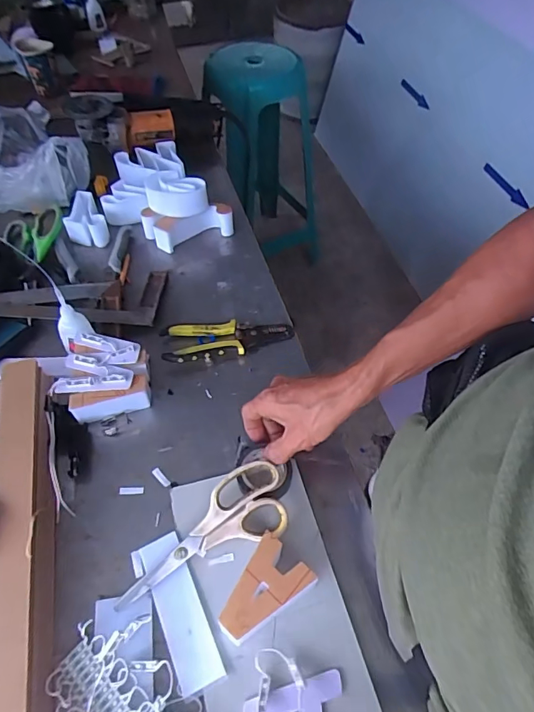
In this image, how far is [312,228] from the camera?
1.954 m

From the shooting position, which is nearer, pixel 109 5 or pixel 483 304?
pixel 483 304

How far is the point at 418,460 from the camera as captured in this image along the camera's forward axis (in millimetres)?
352

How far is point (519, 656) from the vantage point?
225 millimetres

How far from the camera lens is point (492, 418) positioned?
12.00 inches

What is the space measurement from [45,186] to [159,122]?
266 millimetres

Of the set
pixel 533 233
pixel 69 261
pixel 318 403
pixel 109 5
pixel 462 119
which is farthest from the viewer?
pixel 462 119

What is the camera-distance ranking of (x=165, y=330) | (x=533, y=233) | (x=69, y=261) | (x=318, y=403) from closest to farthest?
(x=533, y=233) → (x=318, y=403) → (x=165, y=330) → (x=69, y=261)

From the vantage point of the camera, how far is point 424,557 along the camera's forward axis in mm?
294

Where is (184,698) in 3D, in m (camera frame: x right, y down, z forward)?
(-0.070, 0.287, 0.389)

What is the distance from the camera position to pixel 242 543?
18.16 inches

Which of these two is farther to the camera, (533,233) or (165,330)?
(165,330)

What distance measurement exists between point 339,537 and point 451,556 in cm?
21.7

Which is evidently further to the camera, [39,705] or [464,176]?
[464,176]

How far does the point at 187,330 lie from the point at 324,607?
36.2 centimetres

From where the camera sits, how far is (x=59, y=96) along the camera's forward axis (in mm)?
964

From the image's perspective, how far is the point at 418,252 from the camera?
1721mm

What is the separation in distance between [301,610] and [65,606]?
8.57 inches

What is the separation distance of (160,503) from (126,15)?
1.307m

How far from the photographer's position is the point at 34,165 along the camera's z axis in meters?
0.694

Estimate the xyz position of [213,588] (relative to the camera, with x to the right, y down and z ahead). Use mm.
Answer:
(-51, 220, 440)

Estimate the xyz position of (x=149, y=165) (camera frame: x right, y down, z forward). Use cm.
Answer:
(-20.6, -33.3, 81.2)

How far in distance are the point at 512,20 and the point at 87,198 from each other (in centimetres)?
131.8
